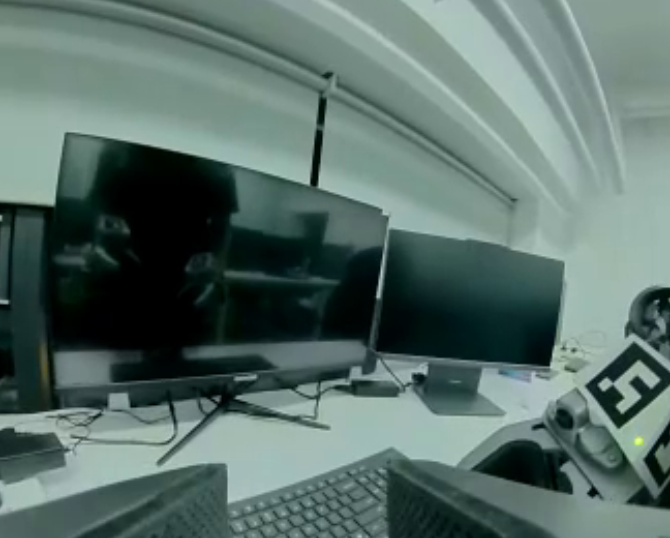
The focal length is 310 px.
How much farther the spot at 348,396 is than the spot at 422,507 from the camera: 70cm.
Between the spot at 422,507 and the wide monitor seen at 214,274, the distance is 46cm.
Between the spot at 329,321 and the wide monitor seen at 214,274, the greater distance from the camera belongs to the spot at 329,321.
